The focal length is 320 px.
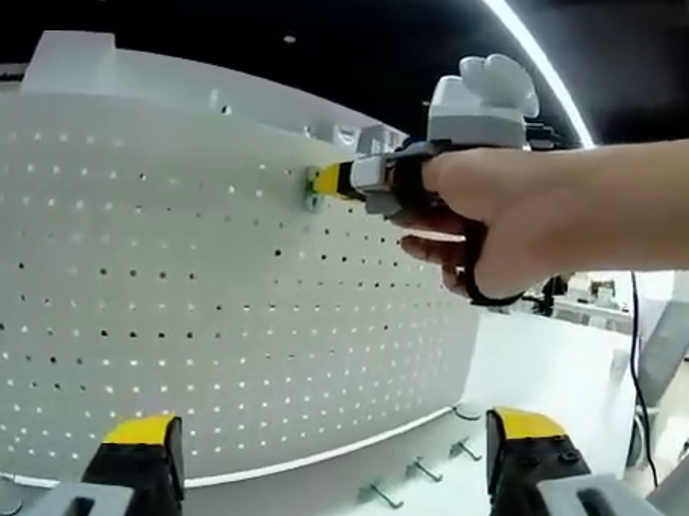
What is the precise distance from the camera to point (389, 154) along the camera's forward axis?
21.5 cm

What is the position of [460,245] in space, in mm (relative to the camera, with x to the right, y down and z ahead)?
(90, -10, 238)

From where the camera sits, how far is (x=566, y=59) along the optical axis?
198.3 cm

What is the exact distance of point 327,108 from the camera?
10.154ft

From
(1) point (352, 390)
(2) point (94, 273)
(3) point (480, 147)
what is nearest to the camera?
(3) point (480, 147)

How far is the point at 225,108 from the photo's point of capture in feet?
6.703

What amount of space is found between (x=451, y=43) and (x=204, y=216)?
2.839m

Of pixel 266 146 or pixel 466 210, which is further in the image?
pixel 266 146

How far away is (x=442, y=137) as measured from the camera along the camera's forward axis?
0.630 feet

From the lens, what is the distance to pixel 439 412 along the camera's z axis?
503 millimetres

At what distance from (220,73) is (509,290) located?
3052 mm

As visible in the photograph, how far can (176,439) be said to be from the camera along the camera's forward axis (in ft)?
0.290

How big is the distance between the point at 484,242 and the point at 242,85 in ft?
9.901

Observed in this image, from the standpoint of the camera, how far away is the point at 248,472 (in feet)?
0.961

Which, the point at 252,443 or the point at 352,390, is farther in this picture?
the point at 352,390

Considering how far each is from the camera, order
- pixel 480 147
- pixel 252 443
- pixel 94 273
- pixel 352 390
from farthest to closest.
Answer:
pixel 352 390, pixel 252 443, pixel 94 273, pixel 480 147

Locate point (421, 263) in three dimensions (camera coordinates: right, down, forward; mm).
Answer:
(101, 7, 415)

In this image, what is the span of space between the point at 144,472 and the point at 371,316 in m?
0.325

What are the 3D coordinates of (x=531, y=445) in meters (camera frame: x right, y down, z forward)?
(0.060, 0.058, 0.075)

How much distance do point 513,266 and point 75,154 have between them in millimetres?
313

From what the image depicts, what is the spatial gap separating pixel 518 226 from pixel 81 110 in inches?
12.42

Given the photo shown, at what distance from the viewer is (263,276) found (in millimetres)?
286

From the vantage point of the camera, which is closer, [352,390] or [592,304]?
[352,390]
